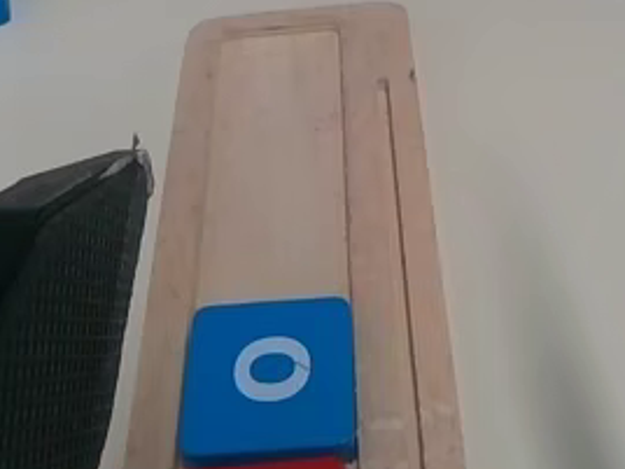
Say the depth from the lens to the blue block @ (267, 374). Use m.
0.157 m

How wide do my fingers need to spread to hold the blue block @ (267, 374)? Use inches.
1.1 in

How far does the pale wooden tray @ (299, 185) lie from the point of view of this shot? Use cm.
20.0 cm

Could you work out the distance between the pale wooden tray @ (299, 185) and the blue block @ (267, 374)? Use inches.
2.0 in

